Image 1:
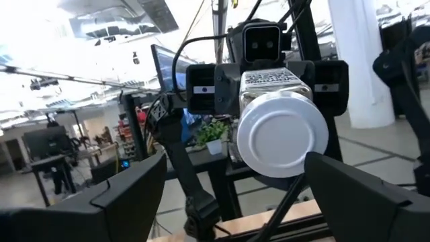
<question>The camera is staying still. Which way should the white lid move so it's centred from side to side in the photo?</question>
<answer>Left</answer>
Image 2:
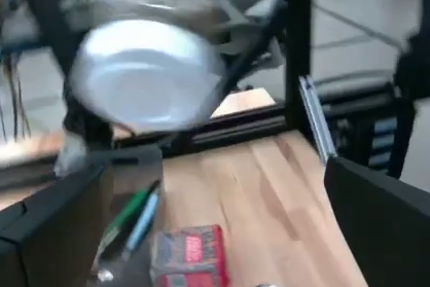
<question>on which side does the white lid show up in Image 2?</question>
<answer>Left</answer>
